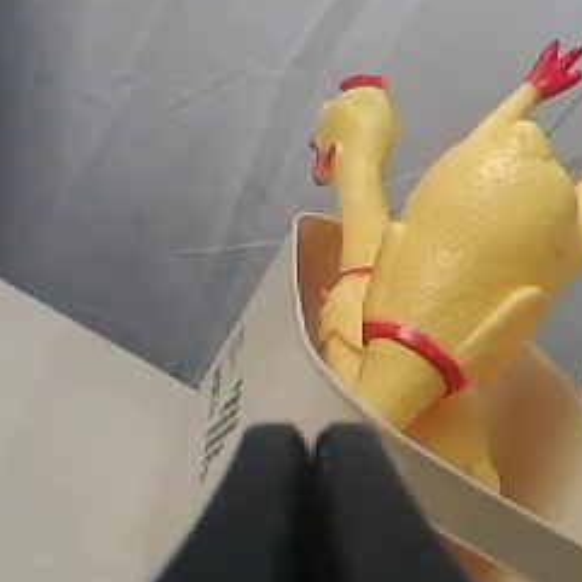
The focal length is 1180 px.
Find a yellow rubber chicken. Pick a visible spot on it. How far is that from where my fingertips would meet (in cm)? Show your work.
Where the fingertips would meet: at (317, 507), depth ≈ 12.0 cm
Yellow rubber chicken: at (493, 233), depth ≈ 52.8 cm
Ahead = object depth − fingertip depth = 52.8 − 12.0 = 40.8 cm
Right of the fingertips ≈ 8.4 cm
Down from the fingertips ≈ -1.3 cm
Straight-line distance = √(ahead² + right² + down²) = √(40.8² + 8.4² + (-1.3)²) = 41.7 cm
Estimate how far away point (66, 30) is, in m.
0.85
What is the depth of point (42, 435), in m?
0.57
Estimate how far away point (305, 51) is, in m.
0.82
